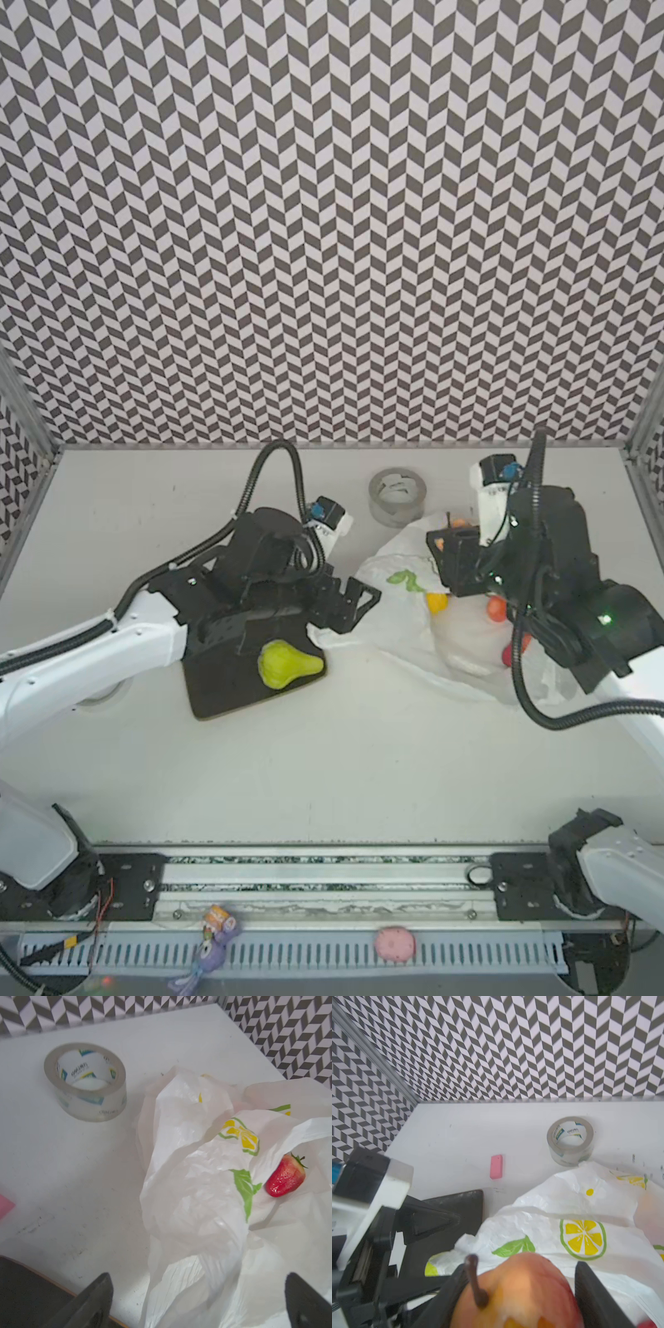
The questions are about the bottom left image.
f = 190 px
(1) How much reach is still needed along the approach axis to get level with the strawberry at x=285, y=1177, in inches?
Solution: Estimated 8.3in.
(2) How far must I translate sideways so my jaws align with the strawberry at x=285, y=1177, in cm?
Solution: 15.3cm to the right, more or less.
